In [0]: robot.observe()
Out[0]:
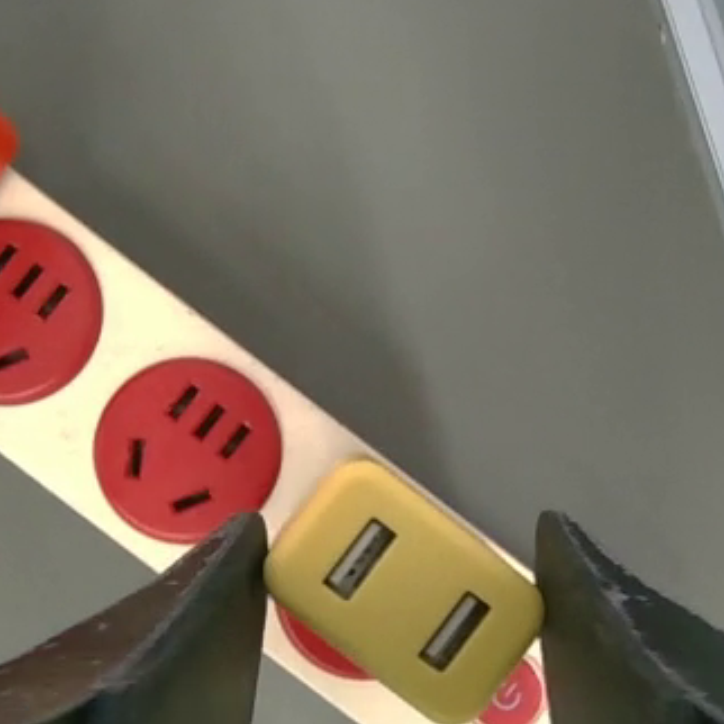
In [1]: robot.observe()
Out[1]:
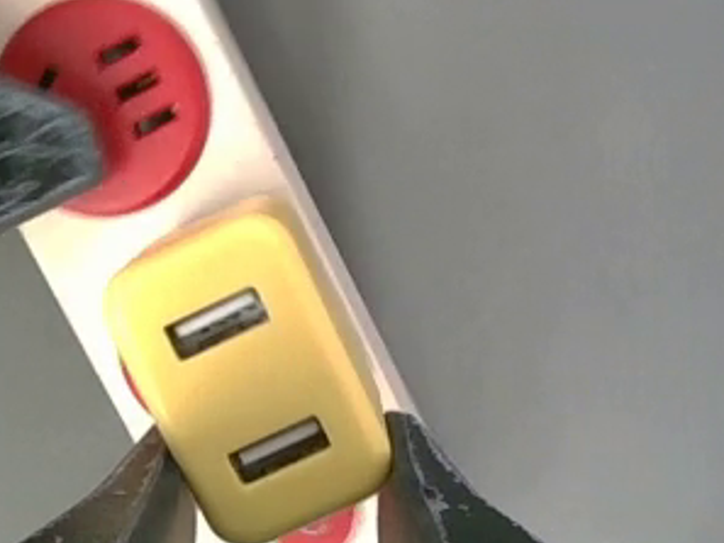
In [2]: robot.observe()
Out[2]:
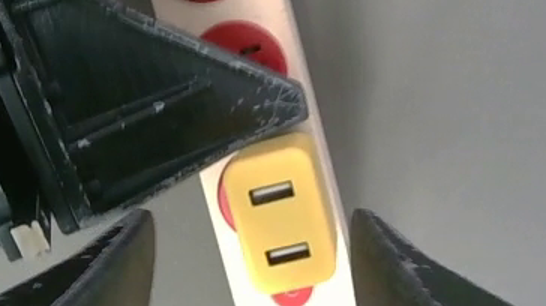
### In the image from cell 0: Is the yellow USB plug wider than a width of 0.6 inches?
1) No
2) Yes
2

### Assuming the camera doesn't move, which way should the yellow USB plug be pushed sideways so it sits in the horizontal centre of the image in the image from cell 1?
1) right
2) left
1

